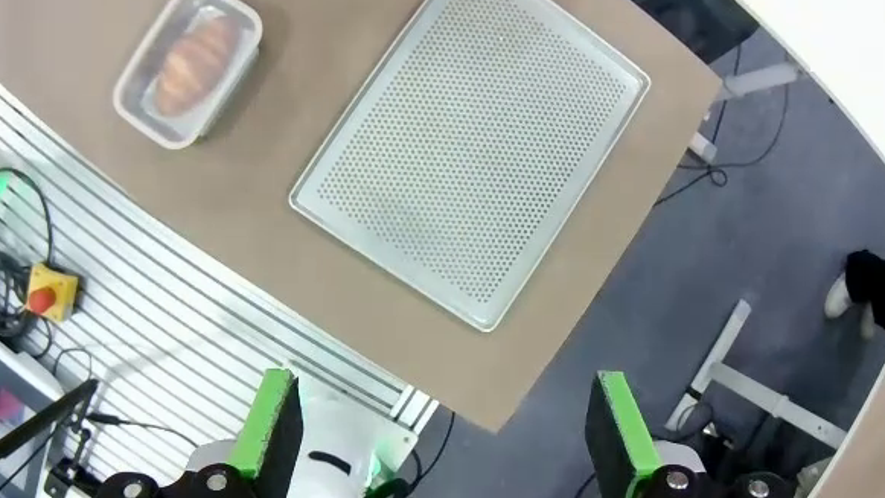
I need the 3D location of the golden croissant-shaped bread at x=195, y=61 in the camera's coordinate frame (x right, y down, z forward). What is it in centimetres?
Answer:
(-30.3, -20.2, 60.0)
